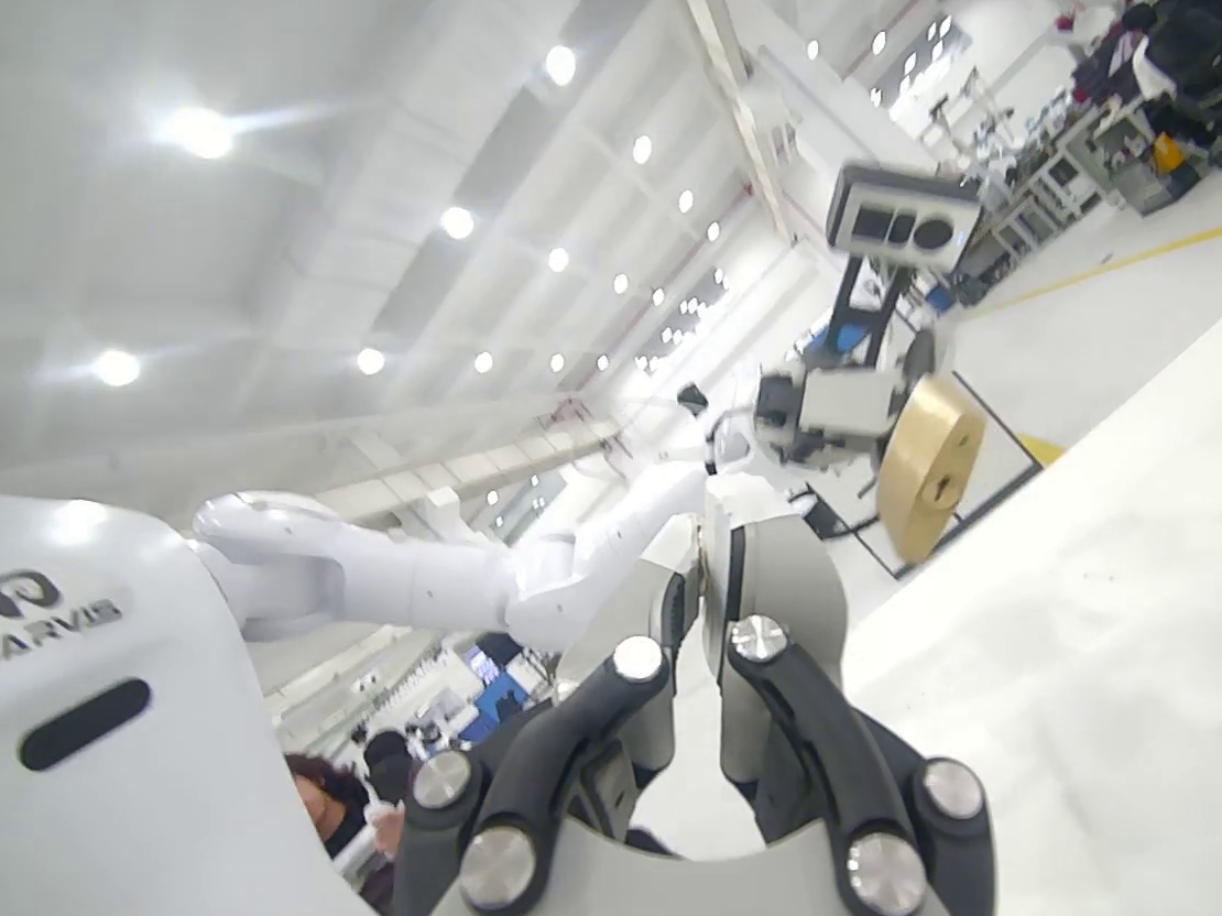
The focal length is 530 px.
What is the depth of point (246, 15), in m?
2.051
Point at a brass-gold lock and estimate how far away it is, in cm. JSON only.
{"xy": [930, 475], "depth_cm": 14.2}
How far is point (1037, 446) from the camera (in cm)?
233.1
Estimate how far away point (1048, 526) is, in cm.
48.2
